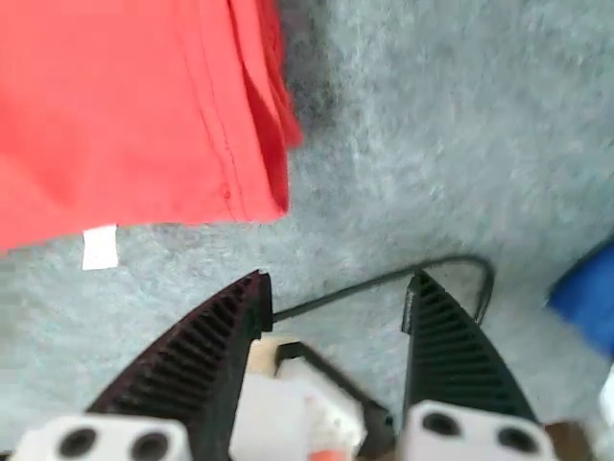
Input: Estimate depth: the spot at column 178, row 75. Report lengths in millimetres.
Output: 162 millimeters.
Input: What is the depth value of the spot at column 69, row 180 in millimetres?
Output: 185 millimeters.
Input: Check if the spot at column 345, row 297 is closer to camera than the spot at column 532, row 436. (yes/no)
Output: No.
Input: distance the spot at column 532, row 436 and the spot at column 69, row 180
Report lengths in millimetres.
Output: 185 millimeters.
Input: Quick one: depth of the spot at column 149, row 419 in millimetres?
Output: 79 millimeters.
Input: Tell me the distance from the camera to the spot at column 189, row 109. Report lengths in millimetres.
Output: 167 millimeters.
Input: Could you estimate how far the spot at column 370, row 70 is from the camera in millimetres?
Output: 162 millimeters.
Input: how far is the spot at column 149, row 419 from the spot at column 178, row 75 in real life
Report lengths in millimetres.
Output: 124 millimeters.
